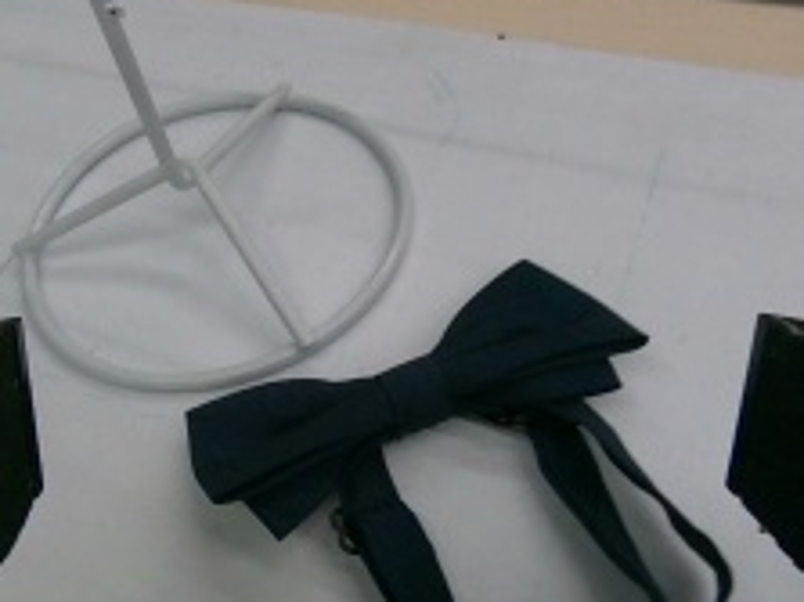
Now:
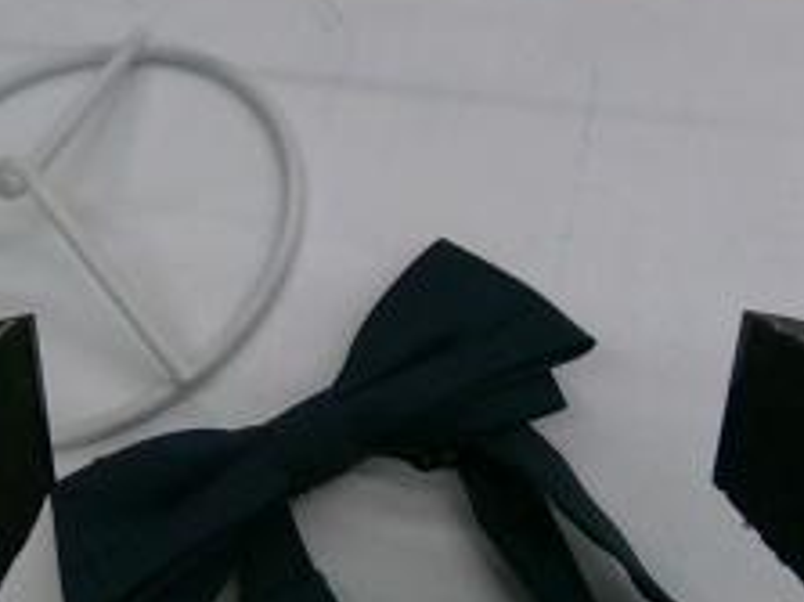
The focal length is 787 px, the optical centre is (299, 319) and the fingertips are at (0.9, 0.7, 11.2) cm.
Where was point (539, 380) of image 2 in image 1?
[599, 364]
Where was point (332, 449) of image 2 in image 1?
[425, 398]
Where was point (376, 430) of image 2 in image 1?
[464, 387]
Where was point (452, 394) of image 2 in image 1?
[528, 365]
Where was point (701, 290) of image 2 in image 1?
[738, 321]
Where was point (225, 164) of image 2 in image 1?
[347, 191]
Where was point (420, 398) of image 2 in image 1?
[501, 365]
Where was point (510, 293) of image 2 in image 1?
[579, 302]
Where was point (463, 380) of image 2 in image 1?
[538, 355]
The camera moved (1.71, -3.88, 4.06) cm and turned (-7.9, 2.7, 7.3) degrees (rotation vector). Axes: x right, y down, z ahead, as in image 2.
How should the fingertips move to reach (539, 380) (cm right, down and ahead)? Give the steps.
Same point in image 1: (599, 364)
Lens distortion: small
Corrected for the turn = (599, 364) rotated by (7.9, -2.7, -7.3) degrees = (555, 220)
Shift in y = 220 - 380 = -160 px
Pixels from centre = 220 - 319 = -99 px
Depth = (focal length * move down - pixels from centre * move ahead) / shift = (787 * (-3.88) - (-99) * 4.06) / (-160) = (-3053.56 - (-401.94)) / (-160) = -2651.62 / (-160) = 16.6 cm
Right of the camera = (x - centre x) * depth / focal length = (539 - 299) * 16.6 / 787 = 5.1 cm
Down from the camera = (y - centre y) * depth / focal length = (380 - 319) * 16.6 / 787 = 1.3 cm
Offset = (right, down, depth) - fingertips = (5.1, 1.3, 16.6) - (0.9, 0.7, 11.2) = (4.2, 0.6, 5.4) cm
If I closed now, would that point be between the fingertips? no
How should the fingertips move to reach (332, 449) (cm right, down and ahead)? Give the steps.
Same point in image 1: (425, 398)
Lens distortion: small
Corrected for the turn = (425, 398) rotated by (7.9, -2.7, -7.3) degrees = (389, 275)
Shift in y = 275 - 449 = -174 px
Pixels from centre = 275 - 319 = -44 px
Depth = (focal length * move down - pixels from centre * move ahead) / shift = (787 * (-3.88) - (-44) * 4.06) / (-174) = (-3053.56 - (-178.64)) / (-174) = -2874.92 / (-174) = 16.5 cm
Right of the camera = (x - centre x) * depth / focal length = (332 - 299) * 16.5 / 787 = 0.7 cm
Down from the camera = (y - centre y) * depth / focal length = (449 - 319) * 16.5 / 787 = 2.7 cm
Offset = (right, down, depth) - fingertips = (0.7, 2.7, 16.5) - (0.9, 0.7, 11.2) = (-0.2, 2.0, 5.3) cm
If I closed now, would that point be between the fingertips? no
